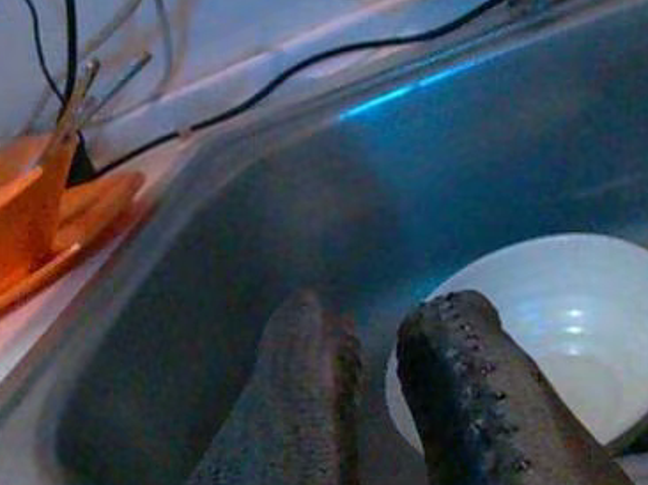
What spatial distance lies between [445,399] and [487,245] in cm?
43.7

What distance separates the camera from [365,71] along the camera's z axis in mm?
532

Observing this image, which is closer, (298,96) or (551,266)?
(551,266)

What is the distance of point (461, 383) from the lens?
0.077 meters

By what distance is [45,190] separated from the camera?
429 millimetres

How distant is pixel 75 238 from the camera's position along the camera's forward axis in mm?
451

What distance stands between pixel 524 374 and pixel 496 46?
41.4 cm

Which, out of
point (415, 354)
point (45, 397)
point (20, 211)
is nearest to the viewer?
point (415, 354)

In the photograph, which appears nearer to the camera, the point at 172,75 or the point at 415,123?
the point at 415,123

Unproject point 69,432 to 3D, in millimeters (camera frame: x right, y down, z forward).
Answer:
(-100, 75, 275)

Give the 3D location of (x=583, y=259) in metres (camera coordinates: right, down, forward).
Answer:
(0.149, 0.010, 0.400)

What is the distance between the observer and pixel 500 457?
6.6 centimetres

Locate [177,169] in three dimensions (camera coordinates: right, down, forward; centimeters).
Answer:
(-10.6, -5.3, 51.3)

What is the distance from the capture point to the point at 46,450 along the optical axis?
0.842 feet

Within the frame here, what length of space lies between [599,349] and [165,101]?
41.0 centimetres

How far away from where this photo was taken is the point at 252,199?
1.549 feet

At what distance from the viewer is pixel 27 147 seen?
51.9cm

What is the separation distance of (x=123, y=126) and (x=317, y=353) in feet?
1.908

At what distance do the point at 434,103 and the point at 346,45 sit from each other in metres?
0.115

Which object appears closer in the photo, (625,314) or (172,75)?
(625,314)

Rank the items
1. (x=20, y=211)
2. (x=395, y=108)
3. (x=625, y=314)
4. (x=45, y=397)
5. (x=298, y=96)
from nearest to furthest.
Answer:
(x=45, y=397) < (x=625, y=314) < (x=20, y=211) < (x=395, y=108) < (x=298, y=96)

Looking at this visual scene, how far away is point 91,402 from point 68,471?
55 millimetres

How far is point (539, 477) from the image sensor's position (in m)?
0.062
